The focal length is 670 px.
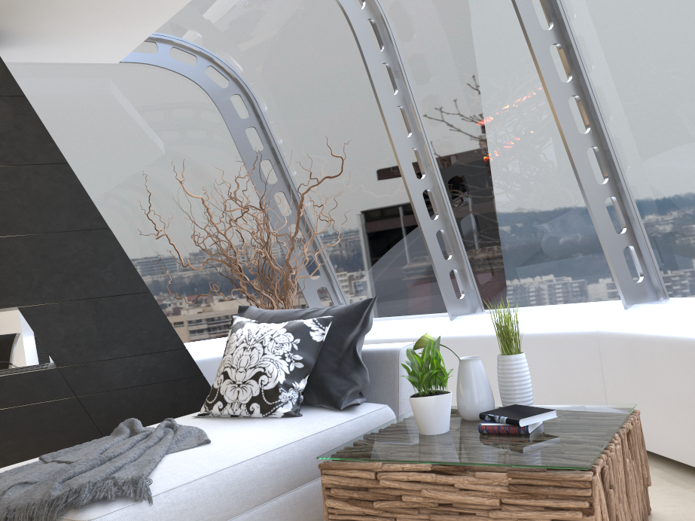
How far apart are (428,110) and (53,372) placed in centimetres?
294

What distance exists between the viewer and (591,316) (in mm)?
3815

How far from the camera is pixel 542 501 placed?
1989 mm

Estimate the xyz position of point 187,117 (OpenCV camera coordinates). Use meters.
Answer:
(-1.32, -1.18, 5.47)

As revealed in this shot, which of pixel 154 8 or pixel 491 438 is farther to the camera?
pixel 154 8

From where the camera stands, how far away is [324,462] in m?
2.44

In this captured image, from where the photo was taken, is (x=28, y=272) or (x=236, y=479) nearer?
(x=236, y=479)

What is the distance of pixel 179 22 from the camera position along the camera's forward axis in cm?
517

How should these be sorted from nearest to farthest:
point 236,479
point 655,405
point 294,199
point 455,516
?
point 455,516 < point 236,479 < point 655,405 < point 294,199

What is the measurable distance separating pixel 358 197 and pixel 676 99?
255 centimetres

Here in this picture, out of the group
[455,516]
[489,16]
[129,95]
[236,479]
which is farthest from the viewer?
[129,95]

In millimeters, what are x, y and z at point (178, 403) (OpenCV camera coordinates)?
(-1104, 939, 4343)

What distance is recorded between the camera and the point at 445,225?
185 inches

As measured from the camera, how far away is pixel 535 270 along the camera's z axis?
4386mm

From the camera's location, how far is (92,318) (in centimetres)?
418

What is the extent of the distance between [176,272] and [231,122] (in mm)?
1346

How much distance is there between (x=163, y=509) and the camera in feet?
7.31

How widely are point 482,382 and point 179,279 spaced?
10.6ft

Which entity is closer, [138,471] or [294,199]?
[138,471]

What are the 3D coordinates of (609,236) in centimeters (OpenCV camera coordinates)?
(144, -13, 371)

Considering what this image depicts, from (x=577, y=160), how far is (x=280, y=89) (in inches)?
104

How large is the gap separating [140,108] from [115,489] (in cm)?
383

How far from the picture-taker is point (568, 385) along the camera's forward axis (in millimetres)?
3754
